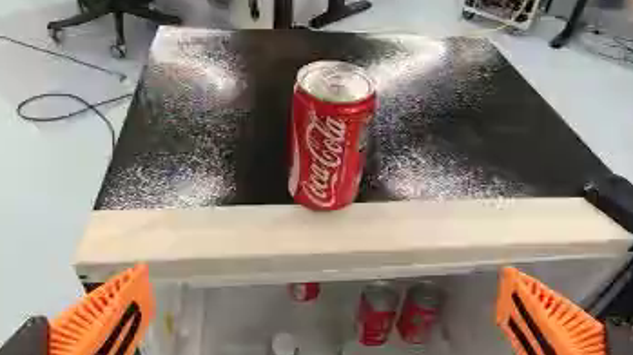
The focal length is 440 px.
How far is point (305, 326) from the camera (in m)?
0.739
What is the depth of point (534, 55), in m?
2.614
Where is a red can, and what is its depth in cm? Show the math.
Position in the image: (331, 134)
Edge pixels: (329, 208), (336, 61)
Size in the image = sqrt((336 - 329)**2 + (208 - 61)**2) = 147 px
Actual size ~ 10.8 cm
Depth = focal length * actual size / size in the image = 440 * 10.8 / 147 = 32.3 cm
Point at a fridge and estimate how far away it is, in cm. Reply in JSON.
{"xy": [220, 120], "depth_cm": 42.6}
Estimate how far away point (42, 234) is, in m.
1.269
